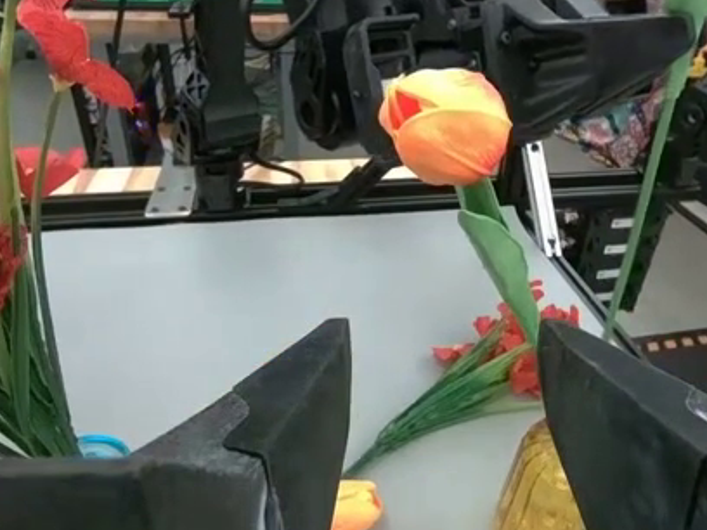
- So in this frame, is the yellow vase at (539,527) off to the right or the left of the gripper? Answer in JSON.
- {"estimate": "right"}
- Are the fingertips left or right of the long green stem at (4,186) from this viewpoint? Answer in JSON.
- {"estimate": "right"}
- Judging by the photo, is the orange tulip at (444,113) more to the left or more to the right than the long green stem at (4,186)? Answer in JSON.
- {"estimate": "right"}
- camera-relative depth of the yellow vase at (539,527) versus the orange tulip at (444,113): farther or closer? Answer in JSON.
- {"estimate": "farther"}
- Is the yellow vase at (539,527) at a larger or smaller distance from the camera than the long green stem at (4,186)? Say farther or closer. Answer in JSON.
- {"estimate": "farther"}
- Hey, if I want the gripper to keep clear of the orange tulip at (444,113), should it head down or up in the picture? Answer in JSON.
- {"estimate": "down"}
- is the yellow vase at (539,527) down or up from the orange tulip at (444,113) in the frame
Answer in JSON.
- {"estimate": "down"}
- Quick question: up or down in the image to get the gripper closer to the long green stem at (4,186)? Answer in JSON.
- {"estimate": "up"}
